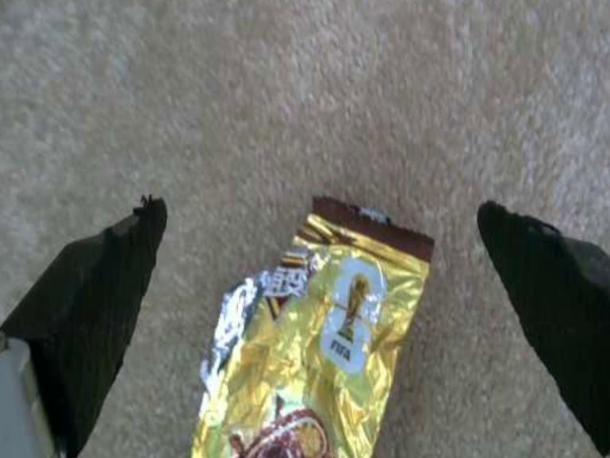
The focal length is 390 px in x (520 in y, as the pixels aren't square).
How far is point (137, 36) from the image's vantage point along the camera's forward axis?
0.18 m

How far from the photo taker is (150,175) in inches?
7.32

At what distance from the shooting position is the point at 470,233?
18.8 centimetres

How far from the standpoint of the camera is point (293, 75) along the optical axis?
0.19 meters

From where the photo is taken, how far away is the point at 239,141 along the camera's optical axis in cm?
18.8

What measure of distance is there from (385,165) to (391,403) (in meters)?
0.09

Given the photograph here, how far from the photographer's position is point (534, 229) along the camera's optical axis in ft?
0.34

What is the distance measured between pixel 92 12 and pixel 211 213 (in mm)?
91

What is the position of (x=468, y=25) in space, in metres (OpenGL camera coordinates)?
(0.079, 0.073, -0.186)

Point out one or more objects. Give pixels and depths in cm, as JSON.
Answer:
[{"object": "gold wrapper", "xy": [316, 356], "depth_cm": 15.7}]

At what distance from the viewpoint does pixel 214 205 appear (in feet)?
0.62

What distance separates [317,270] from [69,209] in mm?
119

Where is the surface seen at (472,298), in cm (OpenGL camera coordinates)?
(8.0, -2.5, -18.7)

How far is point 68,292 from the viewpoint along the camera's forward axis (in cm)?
8.0

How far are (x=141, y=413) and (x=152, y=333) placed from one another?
28mm
